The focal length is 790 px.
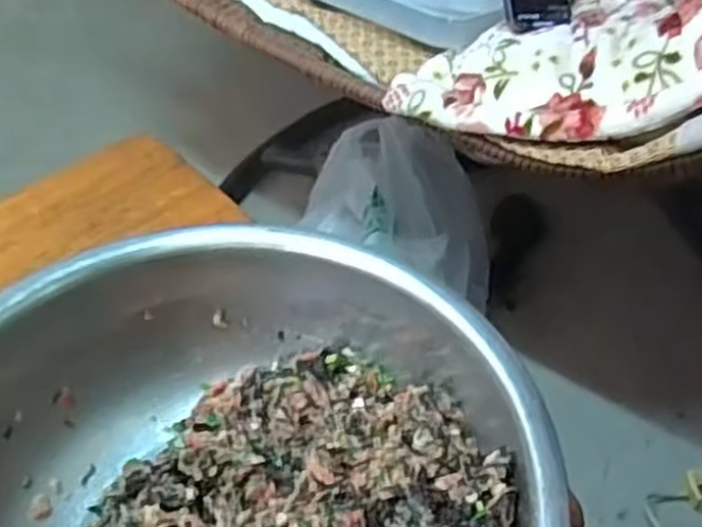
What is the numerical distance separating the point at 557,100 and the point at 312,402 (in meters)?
0.36

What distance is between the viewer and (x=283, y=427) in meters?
0.56

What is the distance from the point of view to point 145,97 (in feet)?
6.12

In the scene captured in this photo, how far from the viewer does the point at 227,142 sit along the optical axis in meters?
1.85

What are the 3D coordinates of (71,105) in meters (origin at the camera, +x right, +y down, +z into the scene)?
(-0.590, -0.333, 1.869)

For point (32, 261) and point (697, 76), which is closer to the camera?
point (697, 76)

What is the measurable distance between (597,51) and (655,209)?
779 mm

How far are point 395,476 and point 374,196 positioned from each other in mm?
839

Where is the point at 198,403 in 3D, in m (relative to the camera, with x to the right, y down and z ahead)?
(-0.111, 0.105, 0.601)

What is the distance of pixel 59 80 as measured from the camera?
1.92 meters

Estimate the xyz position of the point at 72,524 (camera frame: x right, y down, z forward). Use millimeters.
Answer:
(-187, 179, 560)

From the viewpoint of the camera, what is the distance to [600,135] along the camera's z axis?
0.67m

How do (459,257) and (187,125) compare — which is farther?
(187,125)

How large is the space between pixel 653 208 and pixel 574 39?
75.2 cm

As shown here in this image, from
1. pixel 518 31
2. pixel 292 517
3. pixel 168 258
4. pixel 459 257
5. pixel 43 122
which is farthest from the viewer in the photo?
pixel 43 122

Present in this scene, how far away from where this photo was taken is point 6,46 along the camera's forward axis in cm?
198.4

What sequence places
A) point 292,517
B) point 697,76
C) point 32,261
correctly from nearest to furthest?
point 292,517 → point 697,76 → point 32,261

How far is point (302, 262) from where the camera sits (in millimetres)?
554

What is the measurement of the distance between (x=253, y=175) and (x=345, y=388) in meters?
1.08

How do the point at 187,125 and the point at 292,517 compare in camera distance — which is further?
the point at 187,125

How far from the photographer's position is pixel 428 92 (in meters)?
0.79

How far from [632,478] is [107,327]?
31.95 inches

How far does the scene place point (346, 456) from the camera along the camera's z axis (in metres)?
0.48
